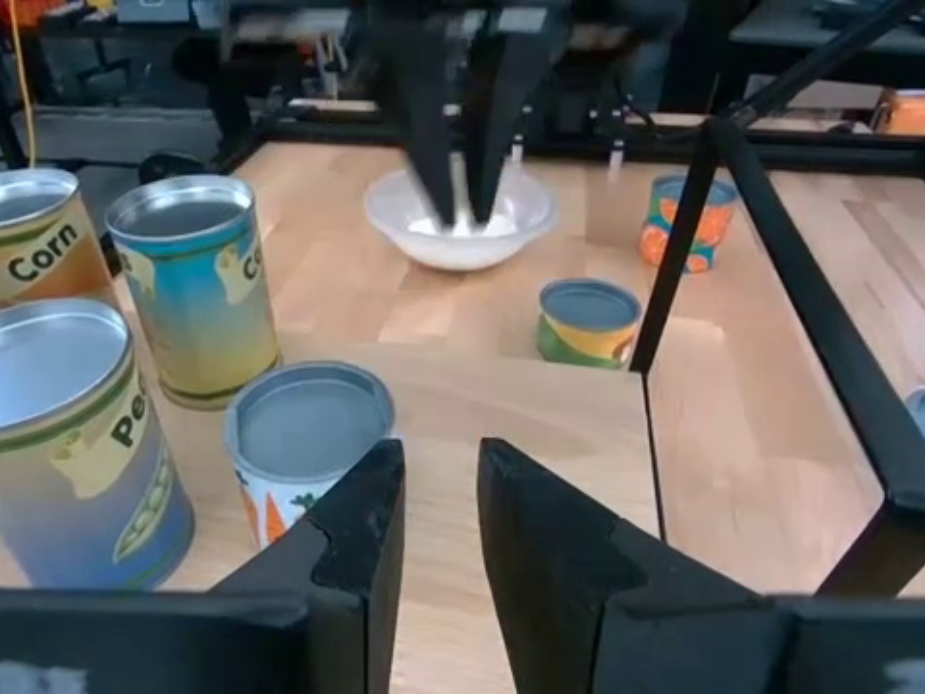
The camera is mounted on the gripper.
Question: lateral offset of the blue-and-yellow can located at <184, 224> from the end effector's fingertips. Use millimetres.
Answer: Roughly 101 millimetres to the left.

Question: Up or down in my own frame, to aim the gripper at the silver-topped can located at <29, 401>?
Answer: The gripper should go down.

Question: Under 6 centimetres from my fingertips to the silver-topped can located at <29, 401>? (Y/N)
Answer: N.

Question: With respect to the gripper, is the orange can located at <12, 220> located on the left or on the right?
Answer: For the orange can located at <12, 220>, it's left.

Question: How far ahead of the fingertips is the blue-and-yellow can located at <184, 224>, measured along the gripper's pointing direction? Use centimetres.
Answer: Roughly 19 centimetres ahead of the tips.

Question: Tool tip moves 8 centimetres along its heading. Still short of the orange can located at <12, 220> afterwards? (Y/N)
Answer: Y.

